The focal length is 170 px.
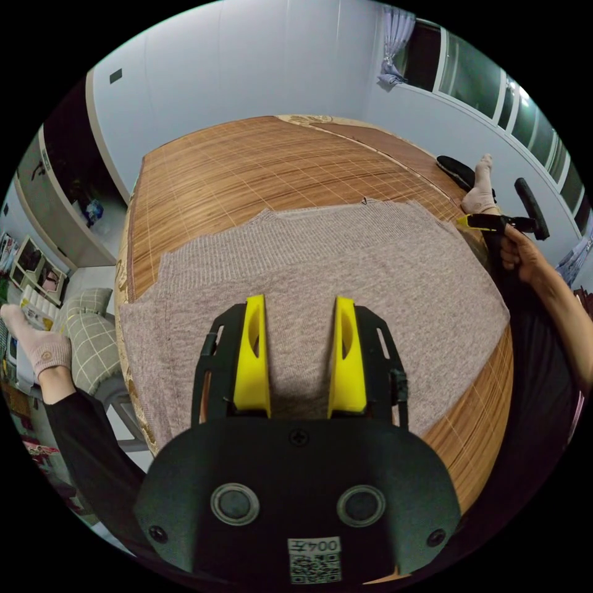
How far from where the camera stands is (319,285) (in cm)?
19.3

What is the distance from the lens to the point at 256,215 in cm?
26.3

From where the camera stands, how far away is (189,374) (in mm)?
140

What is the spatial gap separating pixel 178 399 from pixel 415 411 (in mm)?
236

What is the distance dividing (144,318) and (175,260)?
90mm

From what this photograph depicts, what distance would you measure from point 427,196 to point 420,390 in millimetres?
527

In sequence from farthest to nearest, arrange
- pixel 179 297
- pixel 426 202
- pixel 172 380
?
1. pixel 426 202
2. pixel 179 297
3. pixel 172 380

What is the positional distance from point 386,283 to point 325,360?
0.12 meters

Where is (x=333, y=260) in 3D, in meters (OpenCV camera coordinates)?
(0.044, -0.052, 0.212)

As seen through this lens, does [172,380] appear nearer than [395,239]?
Yes

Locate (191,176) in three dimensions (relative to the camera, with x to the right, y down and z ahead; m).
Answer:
(-0.284, -0.332, 0.337)

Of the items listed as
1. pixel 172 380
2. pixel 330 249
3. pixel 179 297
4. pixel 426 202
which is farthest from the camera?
pixel 426 202

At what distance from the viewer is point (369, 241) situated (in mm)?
236

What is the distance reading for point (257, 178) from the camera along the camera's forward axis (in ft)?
1.06

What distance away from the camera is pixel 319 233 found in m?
0.24

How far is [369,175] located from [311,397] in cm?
51.5

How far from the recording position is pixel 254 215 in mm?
263

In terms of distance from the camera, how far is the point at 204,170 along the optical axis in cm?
35.2

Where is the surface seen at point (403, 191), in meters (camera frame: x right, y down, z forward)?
(0.277, -0.289, 0.354)

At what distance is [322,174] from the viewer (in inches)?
13.70

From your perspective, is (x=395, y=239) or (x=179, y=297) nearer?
(x=179, y=297)

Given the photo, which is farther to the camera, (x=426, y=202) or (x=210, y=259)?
(x=426, y=202)

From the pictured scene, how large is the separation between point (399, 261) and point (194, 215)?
0.35m
